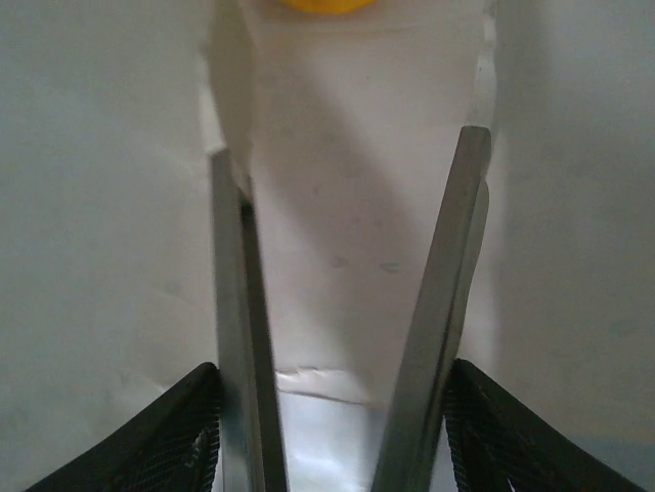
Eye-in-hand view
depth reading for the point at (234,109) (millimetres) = 230
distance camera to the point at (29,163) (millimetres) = 300
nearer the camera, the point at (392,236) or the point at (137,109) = point at (392,236)
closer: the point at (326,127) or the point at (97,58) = point at (326,127)
